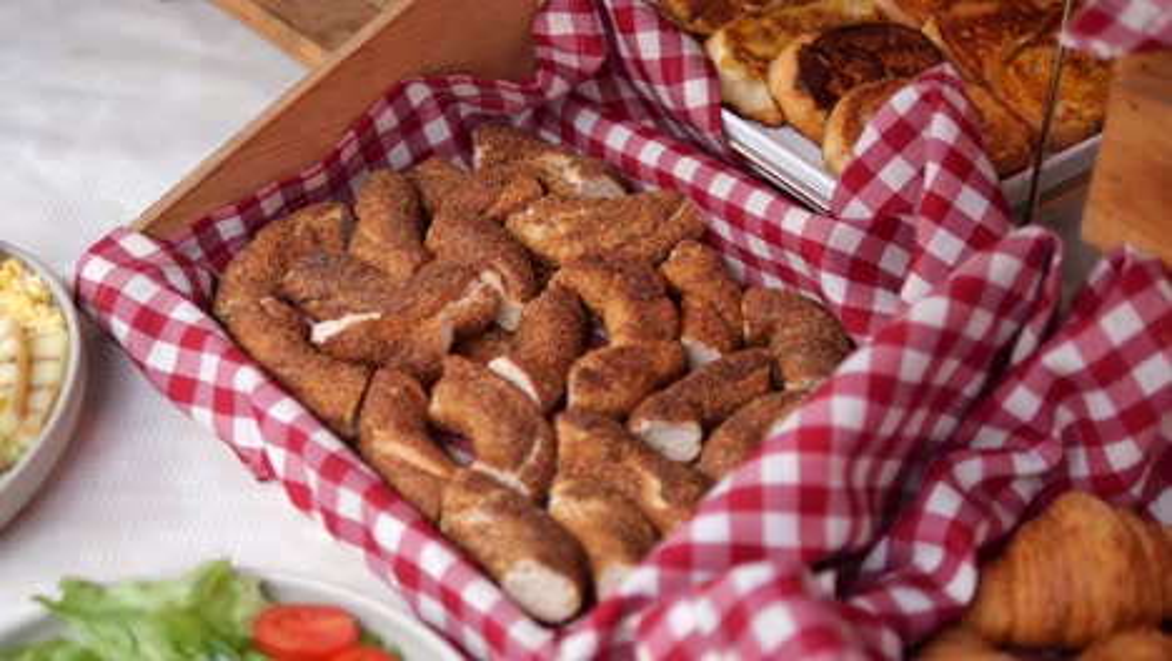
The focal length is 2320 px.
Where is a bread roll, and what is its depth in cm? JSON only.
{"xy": [842, 68], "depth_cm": 120.1}
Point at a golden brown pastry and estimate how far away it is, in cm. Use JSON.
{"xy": [389, 296], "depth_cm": 114.4}
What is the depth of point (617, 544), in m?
0.993
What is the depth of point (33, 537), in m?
1.084
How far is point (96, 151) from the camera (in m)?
1.345
